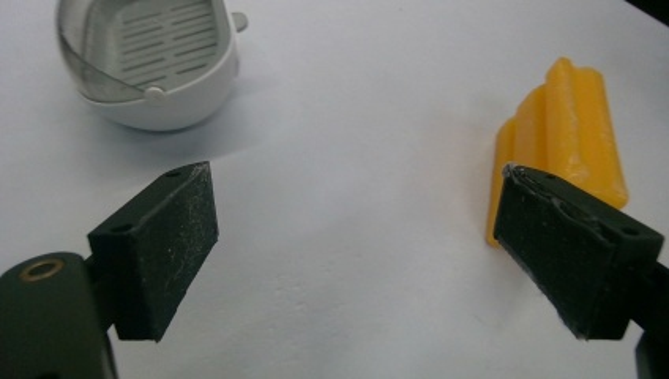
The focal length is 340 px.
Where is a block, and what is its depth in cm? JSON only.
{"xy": [564, 135], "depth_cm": 16.9}
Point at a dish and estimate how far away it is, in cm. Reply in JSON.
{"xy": [150, 59], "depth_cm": 20.2}
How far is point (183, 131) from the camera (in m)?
0.21
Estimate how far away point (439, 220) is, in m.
0.21
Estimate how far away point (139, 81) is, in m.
0.19
